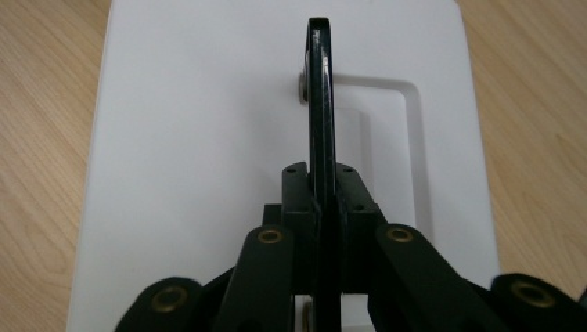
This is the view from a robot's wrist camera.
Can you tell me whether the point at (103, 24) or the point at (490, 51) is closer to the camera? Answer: the point at (103, 24)
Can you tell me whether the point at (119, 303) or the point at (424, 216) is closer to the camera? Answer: the point at (119, 303)
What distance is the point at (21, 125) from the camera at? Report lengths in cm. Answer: 16 cm
